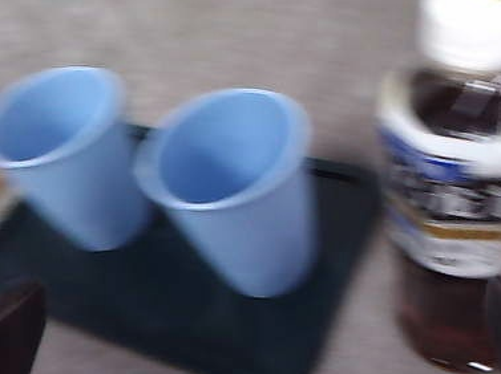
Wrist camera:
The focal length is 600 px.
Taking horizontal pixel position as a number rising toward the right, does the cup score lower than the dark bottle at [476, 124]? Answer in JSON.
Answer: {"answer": "yes"}
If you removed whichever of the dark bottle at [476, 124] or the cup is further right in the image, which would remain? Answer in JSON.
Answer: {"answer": "the cup"}
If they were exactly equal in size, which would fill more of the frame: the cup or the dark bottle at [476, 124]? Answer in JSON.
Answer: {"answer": "the dark bottle"}
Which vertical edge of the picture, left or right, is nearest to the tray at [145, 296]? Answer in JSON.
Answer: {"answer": "left"}
